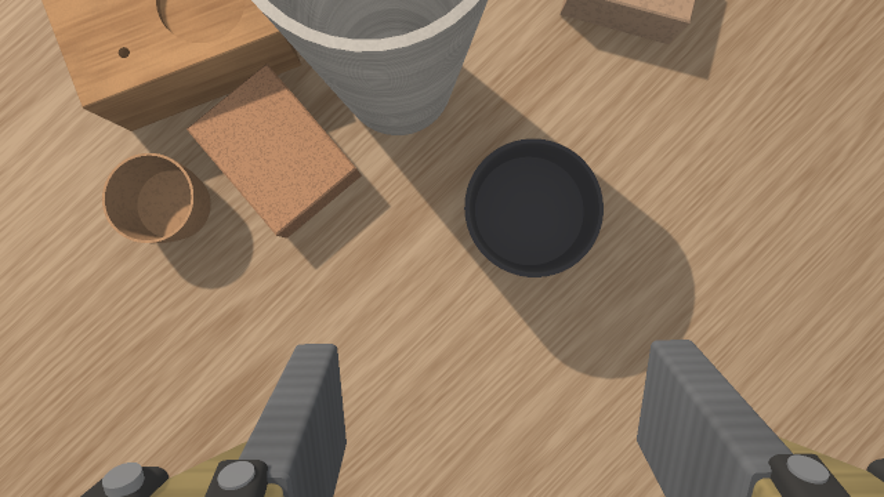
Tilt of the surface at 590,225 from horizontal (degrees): 70
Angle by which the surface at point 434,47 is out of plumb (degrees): 6
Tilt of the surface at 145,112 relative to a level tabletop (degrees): 90
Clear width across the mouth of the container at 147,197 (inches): 1.4
